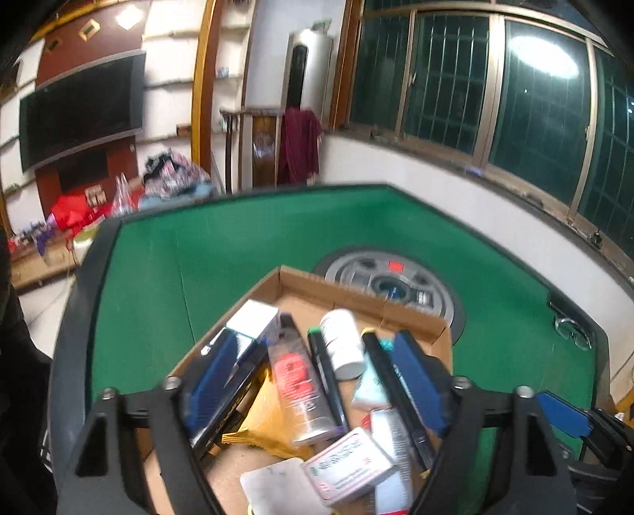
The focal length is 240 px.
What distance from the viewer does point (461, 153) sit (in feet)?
3.887

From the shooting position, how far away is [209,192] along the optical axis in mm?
1676

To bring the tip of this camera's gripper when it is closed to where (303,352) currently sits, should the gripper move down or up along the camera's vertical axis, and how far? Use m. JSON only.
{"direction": "down", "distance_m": 0.033}

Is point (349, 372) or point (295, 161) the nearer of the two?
point (349, 372)

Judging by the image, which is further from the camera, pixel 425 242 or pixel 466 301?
pixel 425 242

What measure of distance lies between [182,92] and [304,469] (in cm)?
223.3

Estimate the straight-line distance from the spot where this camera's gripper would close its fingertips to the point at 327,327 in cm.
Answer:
9.4

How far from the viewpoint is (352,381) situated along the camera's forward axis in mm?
196

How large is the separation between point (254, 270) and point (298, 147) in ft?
3.280

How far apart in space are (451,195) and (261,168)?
1077 millimetres

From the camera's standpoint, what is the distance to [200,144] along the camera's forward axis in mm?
1644

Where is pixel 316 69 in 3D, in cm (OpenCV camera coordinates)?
(0.5, -151.8, 143.5)

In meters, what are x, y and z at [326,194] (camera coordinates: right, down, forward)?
(0.028, -0.195, 0.647)

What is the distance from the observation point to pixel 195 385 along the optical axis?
69 millimetres

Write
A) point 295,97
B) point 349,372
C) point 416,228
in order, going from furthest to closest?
point 295,97
point 416,228
point 349,372

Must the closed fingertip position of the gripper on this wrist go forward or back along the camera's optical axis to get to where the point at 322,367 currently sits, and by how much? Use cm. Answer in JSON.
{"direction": "forward", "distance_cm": 4.9}

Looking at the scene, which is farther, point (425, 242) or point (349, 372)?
point (425, 242)

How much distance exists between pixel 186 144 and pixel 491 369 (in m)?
2.246

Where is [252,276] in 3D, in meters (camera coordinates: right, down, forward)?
(-0.087, 0.015, 0.326)

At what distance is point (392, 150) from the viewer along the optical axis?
147.6 centimetres

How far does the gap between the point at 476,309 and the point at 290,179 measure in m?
1.129

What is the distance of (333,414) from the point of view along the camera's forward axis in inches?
5.80

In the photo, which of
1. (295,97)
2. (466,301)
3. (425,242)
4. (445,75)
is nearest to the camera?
(466,301)

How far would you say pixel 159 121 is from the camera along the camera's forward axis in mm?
1393

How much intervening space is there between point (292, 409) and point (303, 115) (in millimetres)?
1254

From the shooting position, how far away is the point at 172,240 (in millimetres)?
382

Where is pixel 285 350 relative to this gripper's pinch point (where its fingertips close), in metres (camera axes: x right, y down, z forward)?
(-0.024, 0.032, 0.053)
